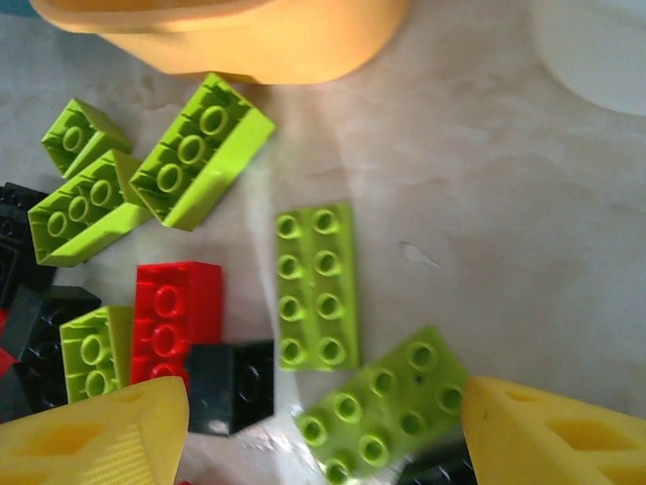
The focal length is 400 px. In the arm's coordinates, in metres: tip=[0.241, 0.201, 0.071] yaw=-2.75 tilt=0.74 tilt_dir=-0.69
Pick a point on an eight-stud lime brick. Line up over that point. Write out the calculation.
Eight-stud lime brick: at (402, 399)
Going straight down, the gripper lands at: (380, 372)
Error right in the image: about 0.007 m
Error up in the image: about -0.008 m
Image right, in the arm's axes = (cos(yaw), sin(yaw)) = (cos(-2.75), sin(-2.75)) = (-0.924, -0.382)
Image up, in the arm's axes = (-sin(yaw), cos(yaw)) = (0.382, -0.924)
Move = error right * image right + error up * image up = 0.007 * (-0.924, -0.382) + (-0.008) * (0.382, -0.924) = (-0.010, 0.005) m
New position = tip + move = (0.241, 0.201) + (-0.010, 0.005) = (0.231, 0.206) m
Distance to move = sqrt((-0.010)^2 + 0.005^2) = 0.011 m
Lined up to begin with (within 0.02 m)? 0.011 < 0.02, so yes
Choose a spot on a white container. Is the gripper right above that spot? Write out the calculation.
White container: at (588, 40)
Going straight down, the gripper lands at: (380, 372)
Error right in the image: about 0.077 m
Error up in the image: about 0.112 m
Image right, in the arm's axes = (cos(yaw), sin(yaw)) = (cos(-2.75), sin(-2.75)) = (-0.924, -0.382)
Image up, in the arm's axes = (-sin(yaw), cos(yaw)) = (0.382, -0.924)
Move = error right * image right + error up * image up = 0.077 * (-0.924, -0.382) + 0.112 * (0.382, -0.924) = (-0.028, -0.133) m
New position = tip + move = (0.241, 0.201) + (-0.028, -0.133) = (0.213, 0.068) m
Distance to move = sqrt((-0.028)^2 + (-0.133)^2) = 0.136 m
Lined up (within 0.02 m)? 0.136 >= 0.02, so no
